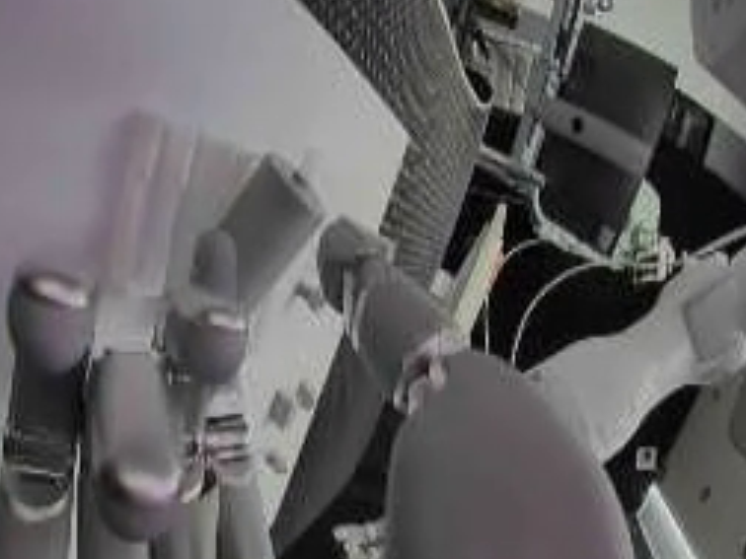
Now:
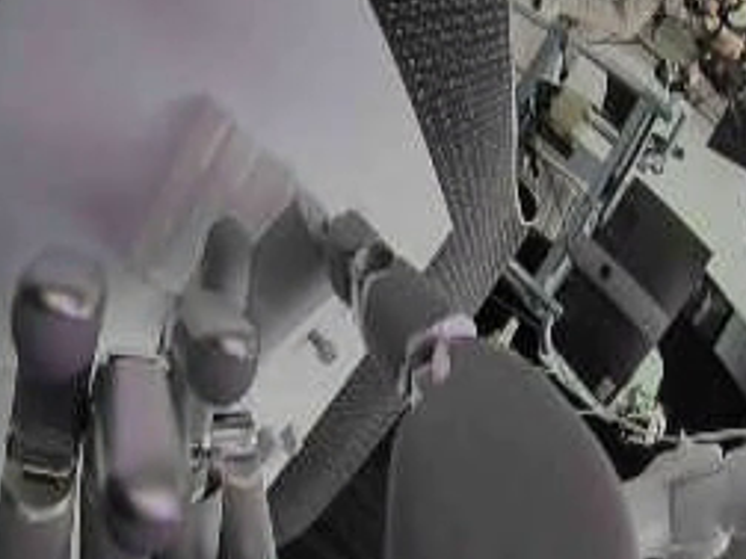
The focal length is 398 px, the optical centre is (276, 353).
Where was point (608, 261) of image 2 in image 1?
[578, 114]
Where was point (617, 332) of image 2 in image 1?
[604, 180]
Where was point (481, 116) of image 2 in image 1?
[411, 29]
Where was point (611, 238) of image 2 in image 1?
[575, 90]
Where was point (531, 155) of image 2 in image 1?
[478, 39]
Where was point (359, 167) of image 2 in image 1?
[299, 116]
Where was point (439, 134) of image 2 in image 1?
[370, 56]
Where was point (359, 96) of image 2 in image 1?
[280, 52]
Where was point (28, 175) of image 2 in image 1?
[3, 245]
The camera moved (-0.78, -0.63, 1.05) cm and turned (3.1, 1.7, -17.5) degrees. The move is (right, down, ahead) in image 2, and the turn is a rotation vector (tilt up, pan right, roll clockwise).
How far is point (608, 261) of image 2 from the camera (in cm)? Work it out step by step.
Same point in image 1: (578, 114)
Lens distortion: too large to triangulate
Depth by eye ≈ 91.3 cm
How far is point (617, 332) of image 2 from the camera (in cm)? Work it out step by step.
Same point in image 1: (604, 180)
Lens distortion: too large to triangulate
Depth by eye ≈ 94.9 cm
